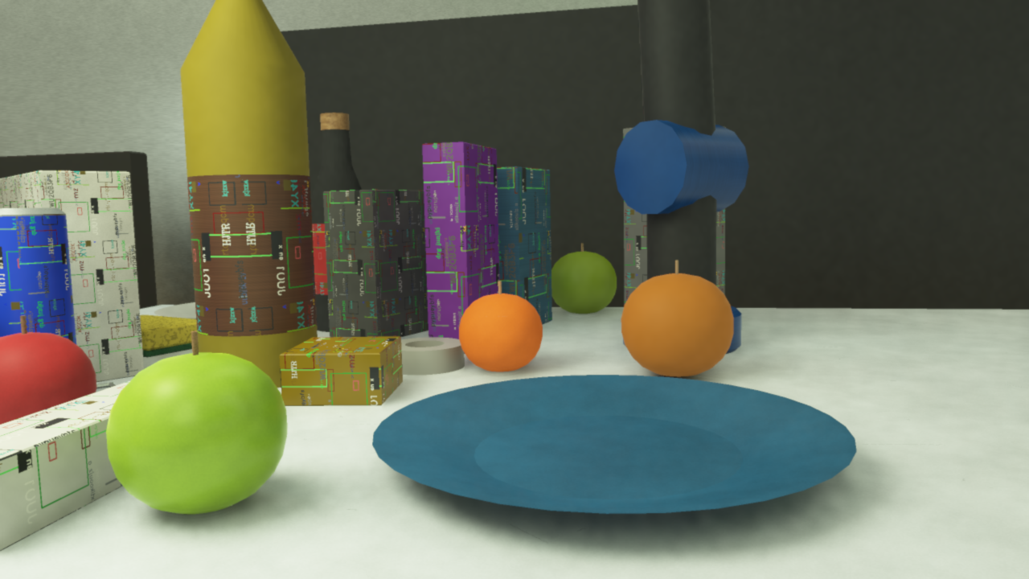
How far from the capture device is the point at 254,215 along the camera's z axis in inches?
21.81

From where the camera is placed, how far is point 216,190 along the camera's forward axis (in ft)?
1.81

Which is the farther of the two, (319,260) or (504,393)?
(319,260)

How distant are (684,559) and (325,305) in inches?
24.15

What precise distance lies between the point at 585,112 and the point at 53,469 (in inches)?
35.17

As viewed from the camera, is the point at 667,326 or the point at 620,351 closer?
the point at 667,326

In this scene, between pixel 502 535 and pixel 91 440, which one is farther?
pixel 91 440

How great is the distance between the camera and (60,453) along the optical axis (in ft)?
1.09

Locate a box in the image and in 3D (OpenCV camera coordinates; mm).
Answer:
(459, 231), at (-48, -51, 680)

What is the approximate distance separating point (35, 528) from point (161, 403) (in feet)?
0.25

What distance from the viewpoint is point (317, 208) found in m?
0.82

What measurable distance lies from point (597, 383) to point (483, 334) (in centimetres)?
11.8

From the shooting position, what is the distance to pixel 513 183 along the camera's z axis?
0.78 meters

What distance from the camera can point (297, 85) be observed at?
575mm

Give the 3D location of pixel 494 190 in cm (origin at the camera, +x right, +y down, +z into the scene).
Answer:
(-2.0, -9.6, 75.1)

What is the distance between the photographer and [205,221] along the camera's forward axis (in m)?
0.56

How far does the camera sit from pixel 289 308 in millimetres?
574

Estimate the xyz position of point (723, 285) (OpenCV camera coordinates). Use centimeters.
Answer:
(21.6, -0.5, 81.0)
